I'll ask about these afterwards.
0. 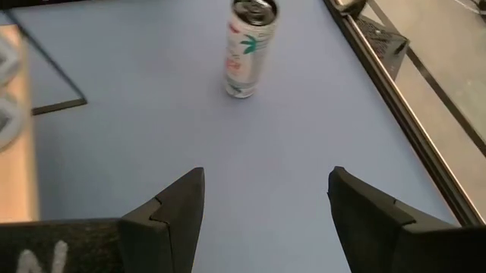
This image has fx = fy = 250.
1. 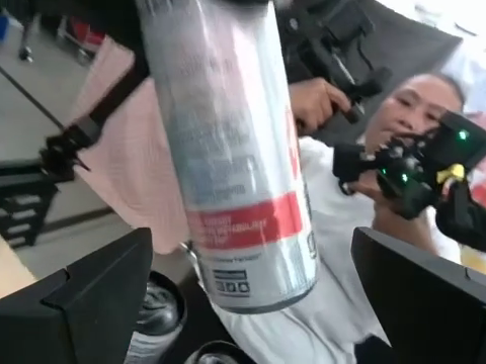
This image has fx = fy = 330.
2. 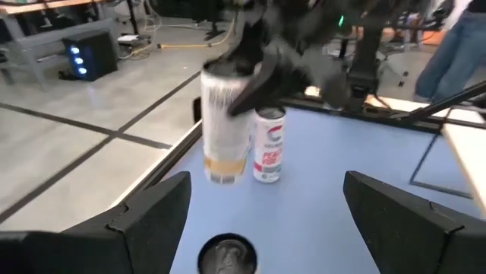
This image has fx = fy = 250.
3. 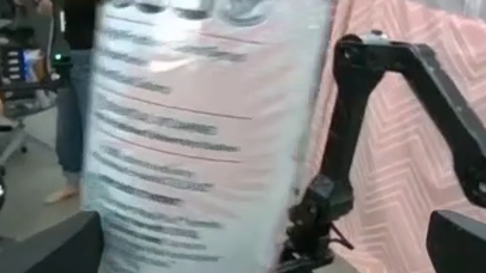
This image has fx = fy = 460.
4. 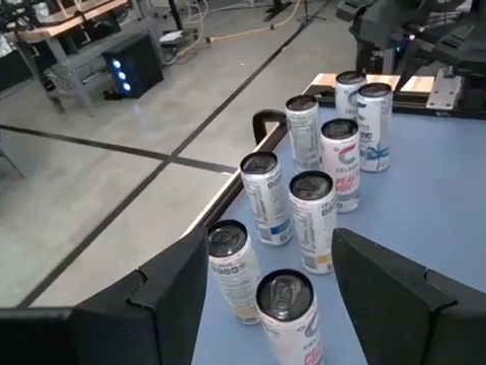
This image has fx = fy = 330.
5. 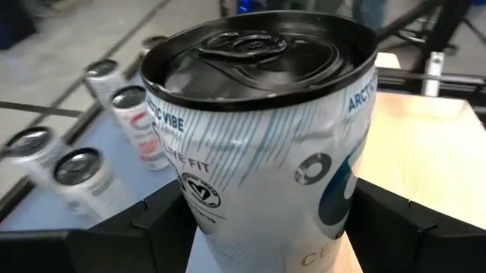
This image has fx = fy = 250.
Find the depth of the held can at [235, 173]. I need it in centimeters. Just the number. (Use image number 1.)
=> 12.7
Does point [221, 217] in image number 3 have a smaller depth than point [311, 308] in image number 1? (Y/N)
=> Y
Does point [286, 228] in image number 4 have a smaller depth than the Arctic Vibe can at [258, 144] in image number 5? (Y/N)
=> N
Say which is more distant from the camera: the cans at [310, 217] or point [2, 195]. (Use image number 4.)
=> point [2, 195]
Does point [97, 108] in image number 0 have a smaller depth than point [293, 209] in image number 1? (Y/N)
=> N
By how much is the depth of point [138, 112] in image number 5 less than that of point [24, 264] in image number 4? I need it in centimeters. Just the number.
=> 147.1
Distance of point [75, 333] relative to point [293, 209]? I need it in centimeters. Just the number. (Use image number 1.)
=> 9.2
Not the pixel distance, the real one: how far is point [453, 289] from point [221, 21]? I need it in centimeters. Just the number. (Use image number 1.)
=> 10.9
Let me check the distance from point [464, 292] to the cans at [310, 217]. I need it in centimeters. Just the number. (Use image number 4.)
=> 36.7
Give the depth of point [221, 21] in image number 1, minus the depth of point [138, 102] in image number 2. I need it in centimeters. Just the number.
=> -236.5
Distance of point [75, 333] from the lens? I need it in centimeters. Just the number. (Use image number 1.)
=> 6.0
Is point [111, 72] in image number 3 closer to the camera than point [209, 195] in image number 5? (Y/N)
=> N
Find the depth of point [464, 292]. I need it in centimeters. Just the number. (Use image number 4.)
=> 6.3
